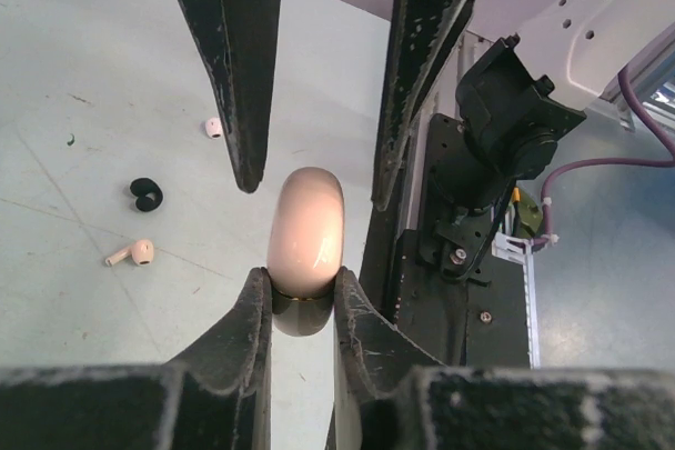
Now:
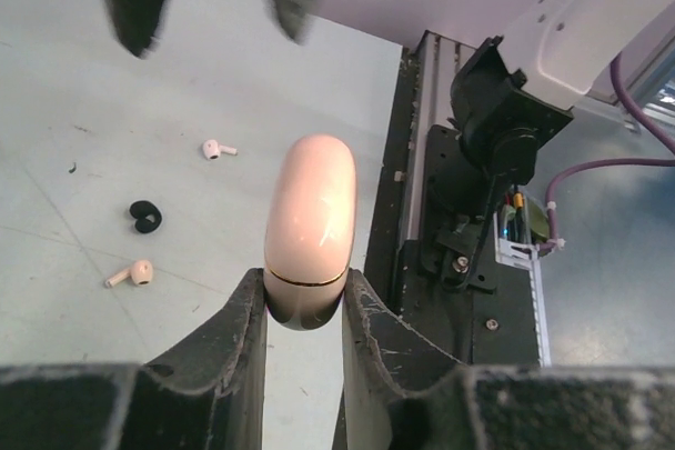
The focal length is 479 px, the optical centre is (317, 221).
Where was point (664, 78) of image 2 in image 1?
[662, 78]
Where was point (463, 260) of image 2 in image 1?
[461, 252]
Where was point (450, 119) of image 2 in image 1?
[454, 109]
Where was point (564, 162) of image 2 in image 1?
[562, 158]
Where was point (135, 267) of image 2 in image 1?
[136, 246]
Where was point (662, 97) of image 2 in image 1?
[657, 96]
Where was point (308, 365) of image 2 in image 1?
[306, 350]
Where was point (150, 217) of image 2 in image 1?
[151, 195]
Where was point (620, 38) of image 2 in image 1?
[636, 43]
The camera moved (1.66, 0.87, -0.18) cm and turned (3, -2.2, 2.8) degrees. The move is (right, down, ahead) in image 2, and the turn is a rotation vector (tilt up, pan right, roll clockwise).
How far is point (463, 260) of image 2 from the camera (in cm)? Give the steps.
Same point in image 1: (461, 252)
Lens distortion: small
With the camera's turn undone = (461, 252) rotated by (-3, 2.2, -2.8) degrees = (484, 270)
Shift in x = 484 - 463 = 21 px
Pixels from centre = 484 - 317 = 167 px
Depth = (focal length * move right - pixels from centre * move ahead) / shift = (479 * 1.66 - 167 * (-0.18)) / 21 = (795.14 - (-30.06)) / 21 = 825.2 / 21 = 39.3 cm
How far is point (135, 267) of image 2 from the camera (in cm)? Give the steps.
Same point in image 1: (136, 246)
Lens distortion: small
With the camera's turn undone = (136, 246) rotated by (-3, 2.2, -2.8) degrees = (158, 279)
Shift in x = 158 - 135 = 23 px
Pixels from centre = 158 - 317 = -159 px
Depth = (focal length * move right - pixels from centre * move ahead) / shift = (479 * 1.66 - (-159) * (-0.18)) / 23 = (795.14 - 28.62) / 23 = 766.52 / 23 = 33.3 cm
